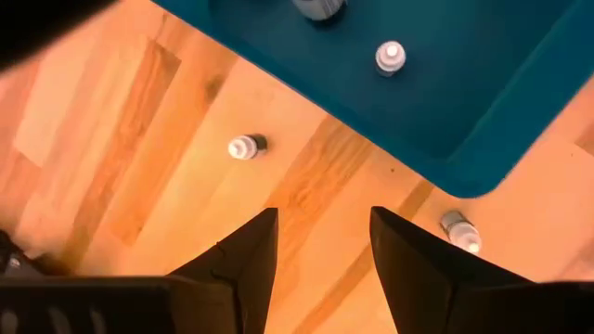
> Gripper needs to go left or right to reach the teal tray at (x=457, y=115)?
right
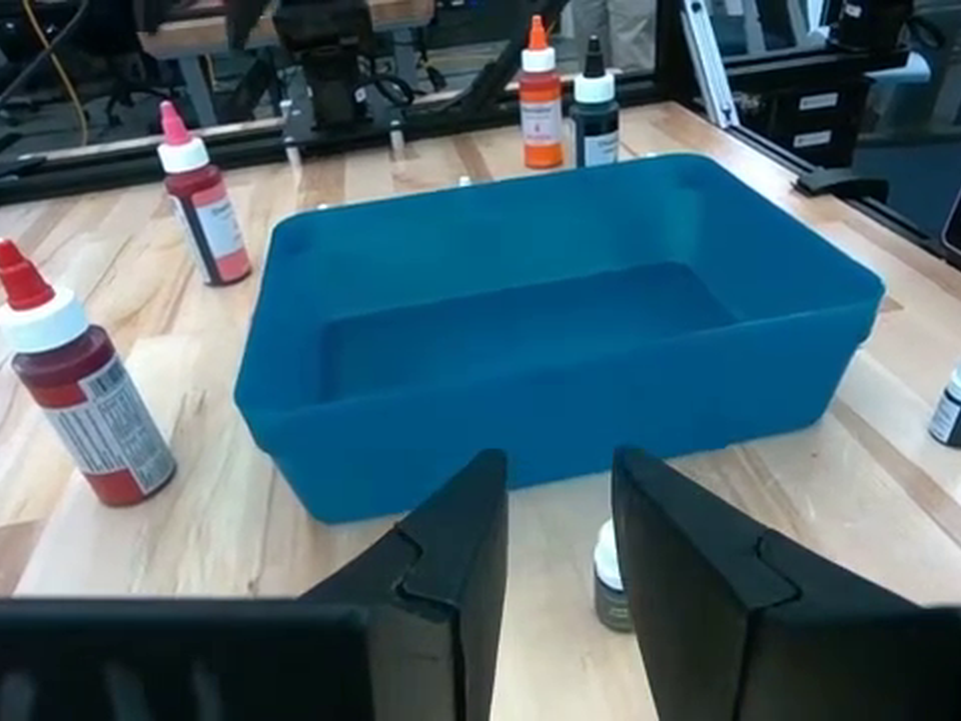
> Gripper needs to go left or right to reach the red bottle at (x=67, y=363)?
left
